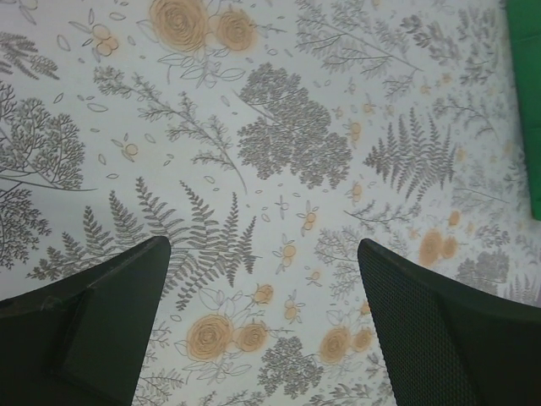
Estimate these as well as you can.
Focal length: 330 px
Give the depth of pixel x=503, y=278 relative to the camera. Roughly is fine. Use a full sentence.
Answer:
The range from the camera to pixel x=503, y=278 is 0.52 meters.
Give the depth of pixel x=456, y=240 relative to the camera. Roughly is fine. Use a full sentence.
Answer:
The range from the camera to pixel x=456, y=240 is 0.43 meters.
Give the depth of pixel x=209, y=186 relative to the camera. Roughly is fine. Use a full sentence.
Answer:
The range from the camera to pixel x=209, y=186 is 0.25 meters.
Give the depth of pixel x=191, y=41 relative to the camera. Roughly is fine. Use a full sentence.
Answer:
The range from the camera to pixel x=191, y=41 is 0.23 meters.
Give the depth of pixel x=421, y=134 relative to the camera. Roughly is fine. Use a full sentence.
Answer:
The range from the camera to pixel x=421, y=134 is 0.36 meters.
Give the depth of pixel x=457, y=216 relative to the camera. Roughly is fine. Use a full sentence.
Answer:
The range from the camera to pixel x=457, y=216 is 0.43 meters.
